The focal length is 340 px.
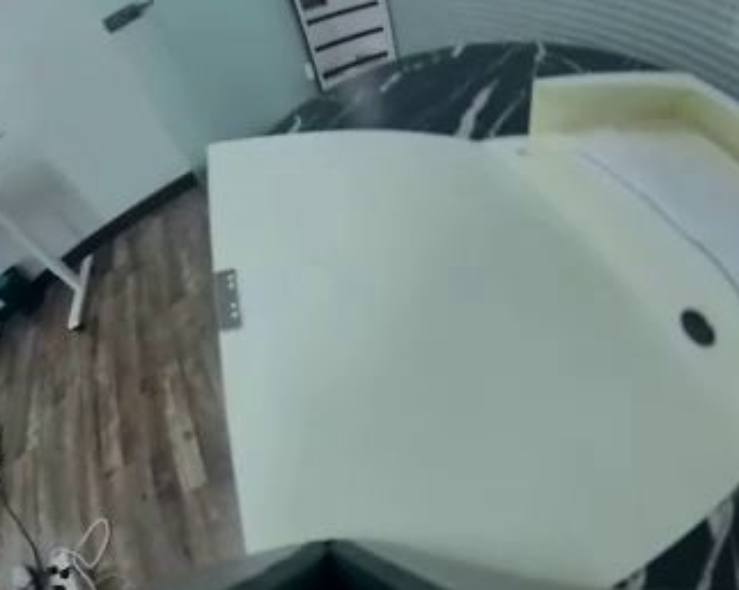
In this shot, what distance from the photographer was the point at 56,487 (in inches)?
34.63

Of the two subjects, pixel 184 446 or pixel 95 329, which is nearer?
pixel 184 446

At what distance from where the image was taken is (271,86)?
1.815 metres

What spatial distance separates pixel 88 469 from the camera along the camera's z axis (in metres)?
0.925

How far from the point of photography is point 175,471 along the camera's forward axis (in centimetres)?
89.9

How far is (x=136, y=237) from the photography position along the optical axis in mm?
1794

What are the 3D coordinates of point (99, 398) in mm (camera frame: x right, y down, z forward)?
(-1109, 386, 1121)

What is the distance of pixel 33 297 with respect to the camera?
165.8 centimetres

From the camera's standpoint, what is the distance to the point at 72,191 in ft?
5.195

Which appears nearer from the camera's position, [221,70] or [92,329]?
[92,329]

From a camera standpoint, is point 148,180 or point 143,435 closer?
point 143,435

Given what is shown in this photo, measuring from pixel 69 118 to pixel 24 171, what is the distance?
1.297 feet

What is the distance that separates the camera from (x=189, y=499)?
2.755 ft

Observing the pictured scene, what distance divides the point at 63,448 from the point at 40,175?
1503mm

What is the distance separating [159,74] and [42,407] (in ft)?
5.627

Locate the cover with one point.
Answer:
(485, 366)

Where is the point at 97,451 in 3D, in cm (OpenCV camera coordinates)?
(-102.5, 55.5, 96.9)

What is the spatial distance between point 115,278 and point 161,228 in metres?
0.389
